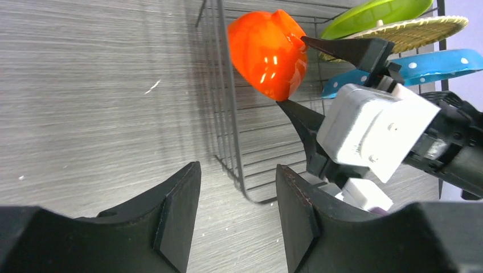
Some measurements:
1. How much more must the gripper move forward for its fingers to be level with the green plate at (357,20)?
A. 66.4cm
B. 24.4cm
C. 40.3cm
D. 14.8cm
B. 24.4cm
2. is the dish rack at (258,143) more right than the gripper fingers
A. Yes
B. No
A. Yes
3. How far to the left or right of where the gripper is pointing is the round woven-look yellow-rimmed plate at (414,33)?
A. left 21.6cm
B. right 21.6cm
B. right 21.6cm
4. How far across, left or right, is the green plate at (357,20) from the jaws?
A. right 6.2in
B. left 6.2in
A. right 6.2in
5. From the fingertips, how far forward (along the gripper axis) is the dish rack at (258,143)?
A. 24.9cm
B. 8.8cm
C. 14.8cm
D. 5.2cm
C. 14.8cm
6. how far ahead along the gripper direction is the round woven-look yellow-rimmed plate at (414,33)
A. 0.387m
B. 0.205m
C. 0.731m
B. 0.205m
